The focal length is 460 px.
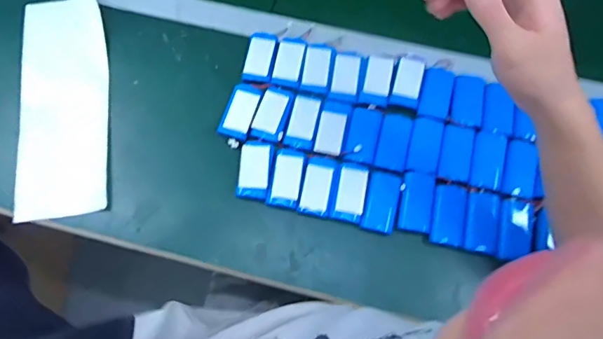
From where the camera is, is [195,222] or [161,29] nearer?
[195,222]

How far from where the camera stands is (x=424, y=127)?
0.546 meters

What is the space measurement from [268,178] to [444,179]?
0.201 m

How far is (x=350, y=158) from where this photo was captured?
534 millimetres

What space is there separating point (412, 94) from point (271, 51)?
18.2cm

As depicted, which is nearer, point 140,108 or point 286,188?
point 286,188

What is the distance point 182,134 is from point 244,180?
10.7 cm

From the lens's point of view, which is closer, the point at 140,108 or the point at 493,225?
the point at 493,225

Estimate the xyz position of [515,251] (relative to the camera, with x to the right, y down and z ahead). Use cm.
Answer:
(23.2, 9.0, 49.9)

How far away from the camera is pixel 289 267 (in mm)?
522

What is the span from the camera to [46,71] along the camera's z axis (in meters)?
0.590

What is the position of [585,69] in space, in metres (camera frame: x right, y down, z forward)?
(0.412, -0.145, 0.665)

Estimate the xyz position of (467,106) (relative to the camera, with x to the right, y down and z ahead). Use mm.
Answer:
(200, -77, 554)

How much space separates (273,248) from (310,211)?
2.39 inches

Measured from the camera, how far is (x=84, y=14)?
0.605m

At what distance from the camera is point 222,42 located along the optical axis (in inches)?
23.47

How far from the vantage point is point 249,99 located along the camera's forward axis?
1.824 ft

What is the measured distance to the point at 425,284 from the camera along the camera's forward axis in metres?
0.516

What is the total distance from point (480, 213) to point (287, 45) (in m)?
0.307

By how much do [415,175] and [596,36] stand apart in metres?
0.372

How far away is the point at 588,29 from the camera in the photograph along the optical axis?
0.655m
